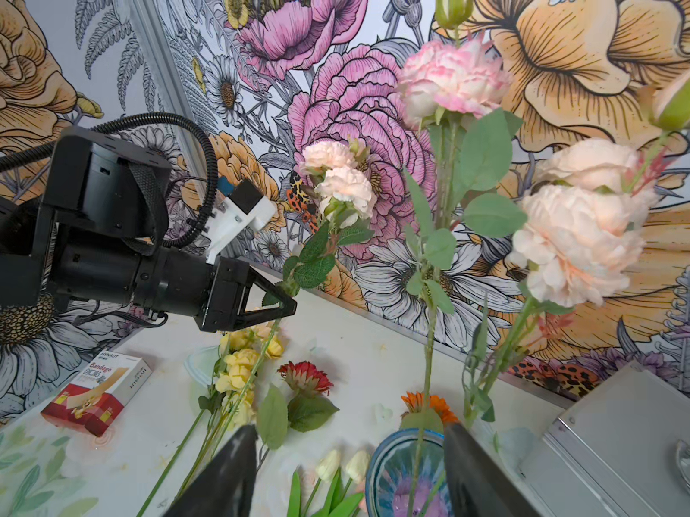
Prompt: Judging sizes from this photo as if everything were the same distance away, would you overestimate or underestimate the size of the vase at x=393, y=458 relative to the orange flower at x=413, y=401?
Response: Overestimate.

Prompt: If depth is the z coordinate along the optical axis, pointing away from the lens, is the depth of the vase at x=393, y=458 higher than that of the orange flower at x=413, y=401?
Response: No.

